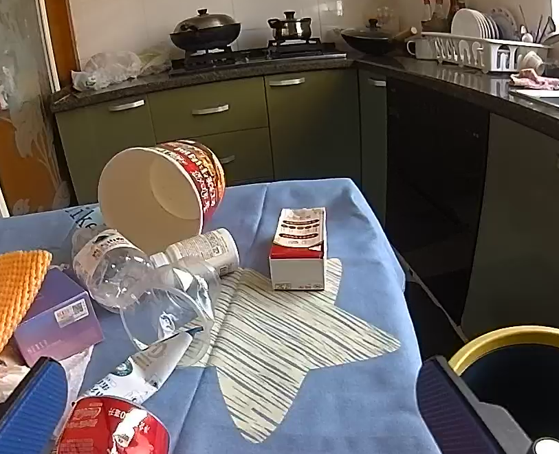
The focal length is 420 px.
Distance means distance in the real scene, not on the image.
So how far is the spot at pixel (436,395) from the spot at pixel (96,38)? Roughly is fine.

226 cm

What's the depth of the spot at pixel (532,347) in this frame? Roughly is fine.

38 cm

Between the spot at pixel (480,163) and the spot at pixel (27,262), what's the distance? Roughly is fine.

101 cm

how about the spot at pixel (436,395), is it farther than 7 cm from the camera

yes

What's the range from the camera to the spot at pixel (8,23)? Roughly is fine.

116 cm

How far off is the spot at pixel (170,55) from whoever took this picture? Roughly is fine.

193 cm

